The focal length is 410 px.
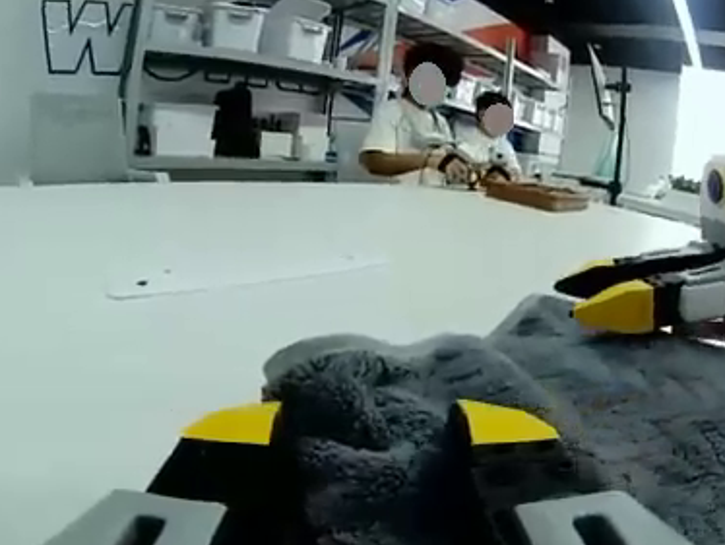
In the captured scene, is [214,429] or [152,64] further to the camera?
[152,64]

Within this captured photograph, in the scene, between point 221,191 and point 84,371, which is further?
point 221,191

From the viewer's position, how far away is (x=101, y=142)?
1.418 meters

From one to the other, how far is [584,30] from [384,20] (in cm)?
355.8

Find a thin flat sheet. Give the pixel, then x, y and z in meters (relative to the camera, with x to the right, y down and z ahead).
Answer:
(243, 274), at (-0.111, 0.003, 0.372)

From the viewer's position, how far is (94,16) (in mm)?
1642

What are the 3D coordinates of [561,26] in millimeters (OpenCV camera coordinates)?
(2524, -3016, 4021)

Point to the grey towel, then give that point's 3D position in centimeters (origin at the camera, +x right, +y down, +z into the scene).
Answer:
(627, 410), at (10.3, 5.8, 13.1)

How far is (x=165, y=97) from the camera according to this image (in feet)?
7.009

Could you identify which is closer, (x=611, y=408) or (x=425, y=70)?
(x=611, y=408)

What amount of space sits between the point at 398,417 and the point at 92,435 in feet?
0.460

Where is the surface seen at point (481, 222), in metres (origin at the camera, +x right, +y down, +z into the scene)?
(0.239, -0.098, 0.793)

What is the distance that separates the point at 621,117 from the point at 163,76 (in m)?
2.636

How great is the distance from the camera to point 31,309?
23.0cm

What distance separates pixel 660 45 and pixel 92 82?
6.131m

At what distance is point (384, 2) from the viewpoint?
7.115 ft

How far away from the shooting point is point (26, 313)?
0.732 feet

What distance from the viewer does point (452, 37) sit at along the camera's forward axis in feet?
8.856

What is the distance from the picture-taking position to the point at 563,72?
13.522 ft
